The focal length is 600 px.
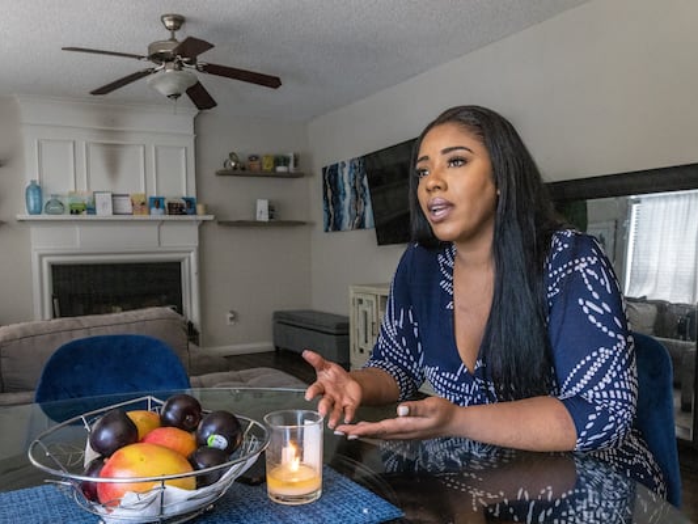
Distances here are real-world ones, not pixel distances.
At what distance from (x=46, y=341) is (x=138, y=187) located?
3.88 metres

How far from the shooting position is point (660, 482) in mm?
1165

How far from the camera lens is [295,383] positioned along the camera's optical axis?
2299mm

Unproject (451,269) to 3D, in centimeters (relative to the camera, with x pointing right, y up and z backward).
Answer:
(24, -2, -141)

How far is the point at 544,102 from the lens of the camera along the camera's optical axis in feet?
12.0

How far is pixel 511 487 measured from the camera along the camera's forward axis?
0.96 metres

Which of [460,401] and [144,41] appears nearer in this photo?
[460,401]

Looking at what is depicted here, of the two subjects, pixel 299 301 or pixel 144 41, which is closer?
pixel 144 41

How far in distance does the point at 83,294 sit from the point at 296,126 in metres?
2.75

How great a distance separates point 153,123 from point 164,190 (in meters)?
0.64

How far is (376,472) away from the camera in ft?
3.39

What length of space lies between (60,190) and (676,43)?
4894mm

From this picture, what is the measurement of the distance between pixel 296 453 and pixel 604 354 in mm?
563

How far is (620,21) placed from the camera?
318 centimetres

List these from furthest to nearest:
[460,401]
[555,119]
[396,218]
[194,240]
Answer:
[194,240] > [396,218] > [555,119] > [460,401]

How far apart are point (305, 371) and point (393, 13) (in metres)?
3.01

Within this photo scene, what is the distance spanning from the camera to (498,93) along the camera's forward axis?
398cm

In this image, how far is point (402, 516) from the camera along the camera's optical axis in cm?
85

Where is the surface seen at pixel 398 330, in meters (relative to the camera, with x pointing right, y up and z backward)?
(0.12, -0.17, -1.46)

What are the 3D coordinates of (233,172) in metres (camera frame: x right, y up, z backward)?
(-1.16, 0.90, -6.06)

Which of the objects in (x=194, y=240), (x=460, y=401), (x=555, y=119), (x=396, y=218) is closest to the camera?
(x=460, y=401)

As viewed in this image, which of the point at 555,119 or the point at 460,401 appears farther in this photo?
the point at 555,119

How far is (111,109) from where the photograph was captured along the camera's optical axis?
5581 mm
